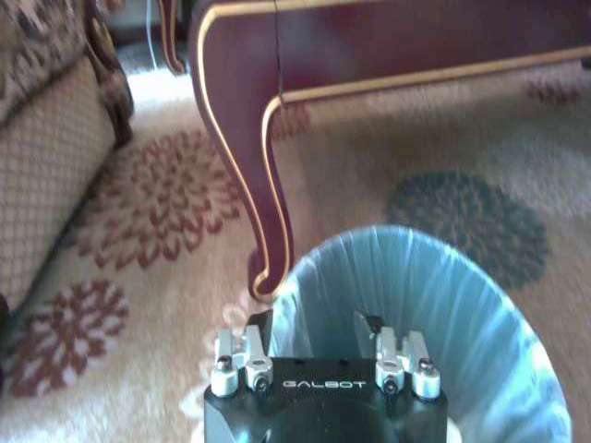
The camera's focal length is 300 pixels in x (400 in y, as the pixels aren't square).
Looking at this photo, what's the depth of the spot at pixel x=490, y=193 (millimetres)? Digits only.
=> 820
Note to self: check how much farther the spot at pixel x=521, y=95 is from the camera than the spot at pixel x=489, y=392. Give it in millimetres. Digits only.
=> 902
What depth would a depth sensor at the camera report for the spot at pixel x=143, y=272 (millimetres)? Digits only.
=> 712
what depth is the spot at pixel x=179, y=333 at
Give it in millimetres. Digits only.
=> 588
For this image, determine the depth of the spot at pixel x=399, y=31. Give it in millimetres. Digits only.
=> 455
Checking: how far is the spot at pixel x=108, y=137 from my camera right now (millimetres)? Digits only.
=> 1004
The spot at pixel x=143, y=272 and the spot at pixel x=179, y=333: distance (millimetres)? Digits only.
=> 198
